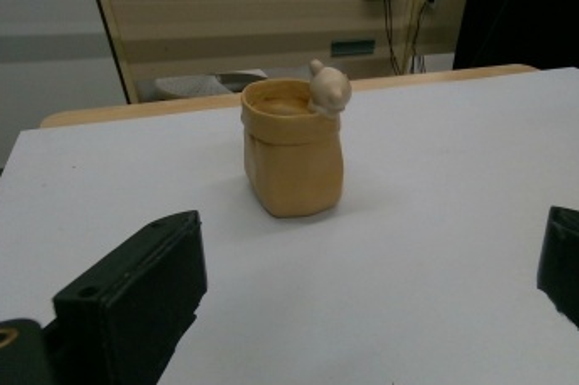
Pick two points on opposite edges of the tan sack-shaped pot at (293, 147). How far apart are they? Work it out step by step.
Physical size: about 10.7 cm
Opposite edges: (287, 80), (297, 215)
Size in pixels = sqrt((297 - 287)^2 + (215 - 80)^2) = 135 px
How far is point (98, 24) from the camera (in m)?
1.11
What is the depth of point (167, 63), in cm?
128.7
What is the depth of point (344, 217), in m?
0.28
